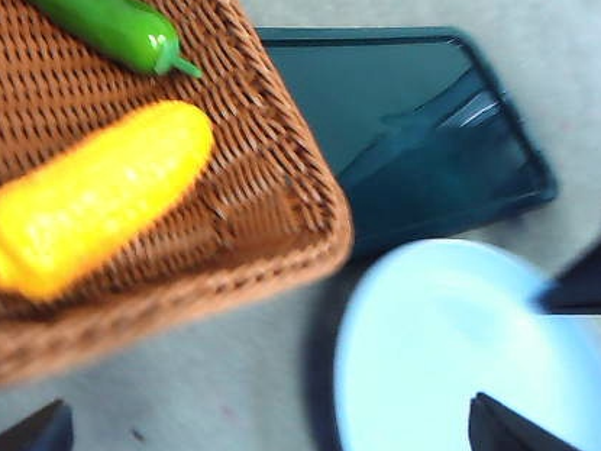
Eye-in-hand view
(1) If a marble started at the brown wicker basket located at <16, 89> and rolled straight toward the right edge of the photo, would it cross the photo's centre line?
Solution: yes
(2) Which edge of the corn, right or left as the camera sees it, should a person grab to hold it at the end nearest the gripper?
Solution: right
